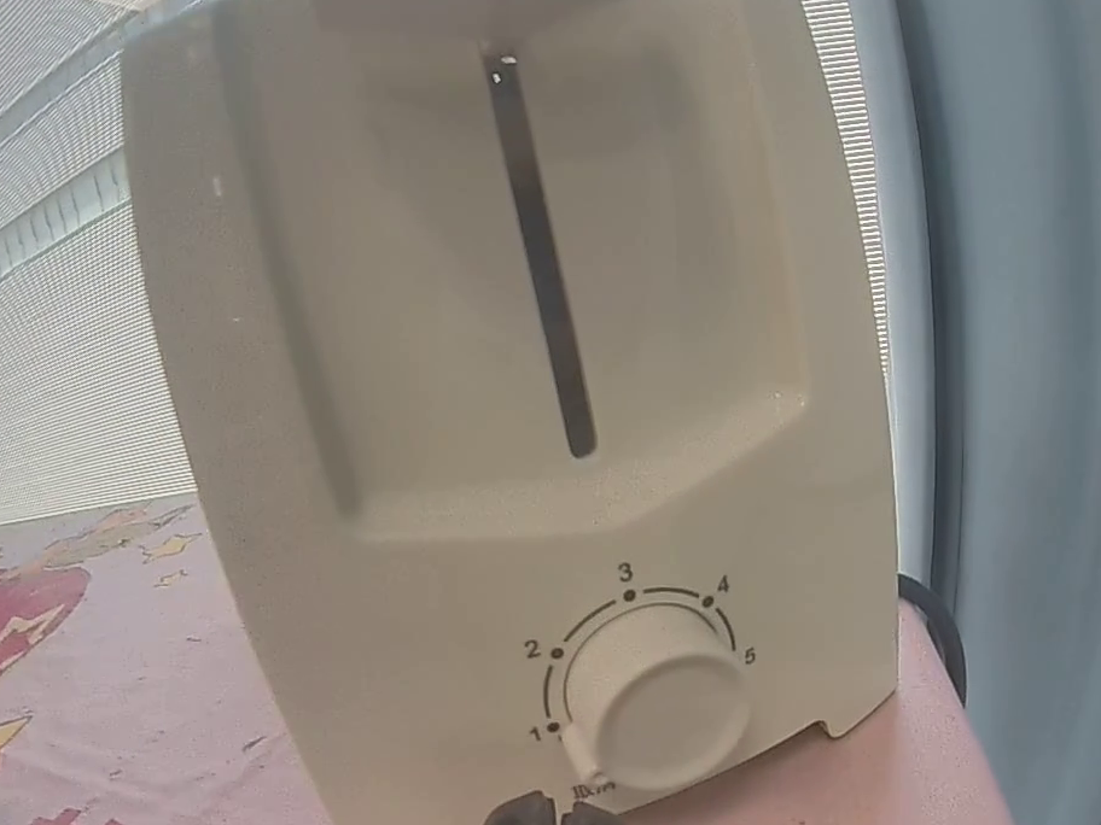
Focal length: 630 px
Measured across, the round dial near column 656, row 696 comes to 1.2 in.
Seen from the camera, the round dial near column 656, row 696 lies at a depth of 3.6 in.
